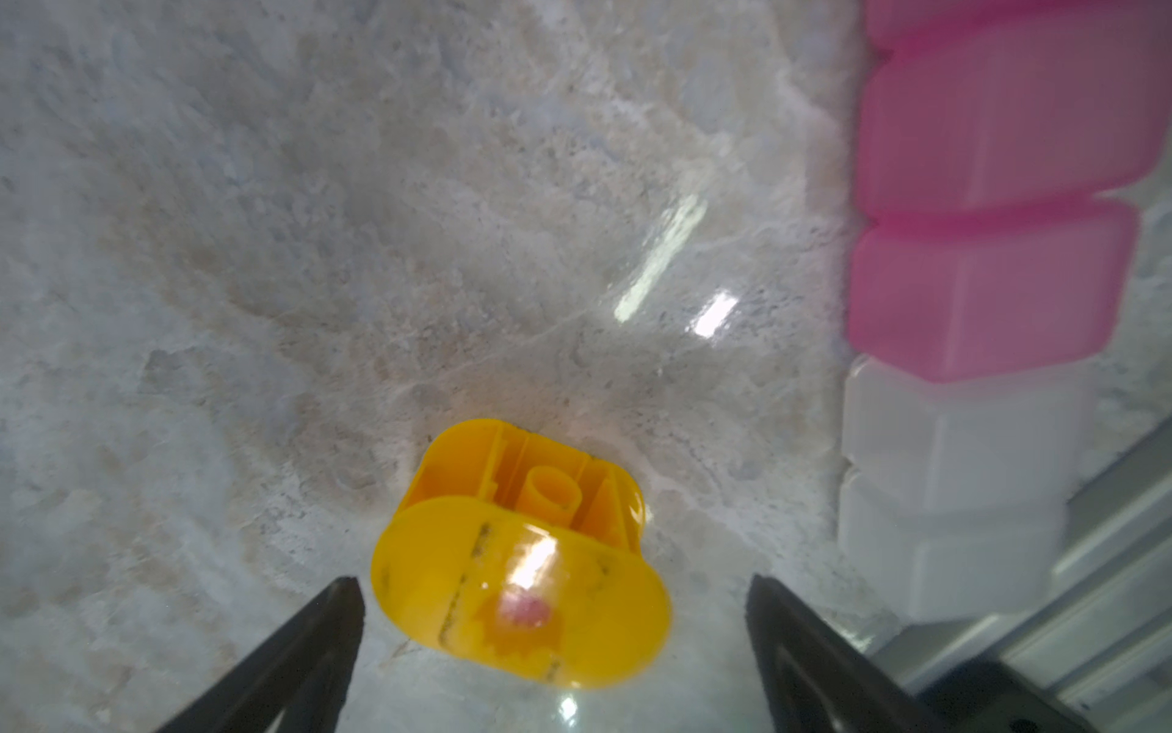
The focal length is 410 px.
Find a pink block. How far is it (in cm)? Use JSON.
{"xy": [978, 296], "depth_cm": 7.2}
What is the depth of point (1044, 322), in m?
0.073
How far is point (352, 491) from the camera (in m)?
0.114
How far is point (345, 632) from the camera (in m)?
0.087
